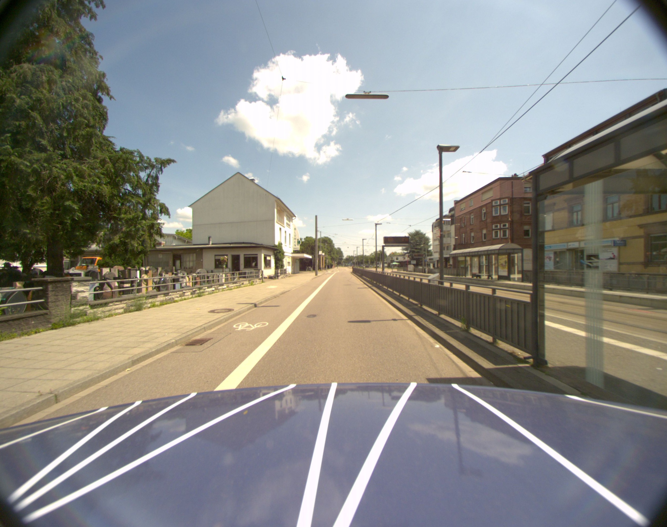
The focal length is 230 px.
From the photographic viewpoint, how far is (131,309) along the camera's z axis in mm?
7176

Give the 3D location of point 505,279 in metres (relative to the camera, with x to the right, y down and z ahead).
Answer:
(14.33, 1.12, 19.66)

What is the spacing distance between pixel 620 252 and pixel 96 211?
35665 millimetres

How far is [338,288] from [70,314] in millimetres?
13273

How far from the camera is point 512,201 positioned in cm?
3445

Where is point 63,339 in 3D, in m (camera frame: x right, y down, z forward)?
(-5.89, 1.60, 5.08)

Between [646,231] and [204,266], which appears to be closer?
[646,231]

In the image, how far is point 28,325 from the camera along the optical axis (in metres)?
4.86

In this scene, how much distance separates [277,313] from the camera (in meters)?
8.36

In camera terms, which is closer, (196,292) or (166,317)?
(166,317)

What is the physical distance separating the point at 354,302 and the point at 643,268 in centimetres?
2451

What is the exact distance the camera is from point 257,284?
17916mm

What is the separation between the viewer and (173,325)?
6444mm

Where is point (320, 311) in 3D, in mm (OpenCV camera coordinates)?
(-525, 1656, 8567)

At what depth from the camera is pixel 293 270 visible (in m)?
40.5

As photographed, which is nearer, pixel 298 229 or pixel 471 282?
pixel 471 282

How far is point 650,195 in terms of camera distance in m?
3.04

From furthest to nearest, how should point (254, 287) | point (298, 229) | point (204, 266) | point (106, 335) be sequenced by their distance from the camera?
point (298, 229)
point (204, 266)
point (254, 287)
point (106, 335)

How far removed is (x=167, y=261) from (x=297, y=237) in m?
18.7

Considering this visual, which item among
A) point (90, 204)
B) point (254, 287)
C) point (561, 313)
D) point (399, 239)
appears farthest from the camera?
point (254, 287)

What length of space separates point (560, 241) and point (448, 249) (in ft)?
88.2

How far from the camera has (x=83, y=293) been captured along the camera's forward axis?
5872mm

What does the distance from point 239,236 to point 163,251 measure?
8.63m
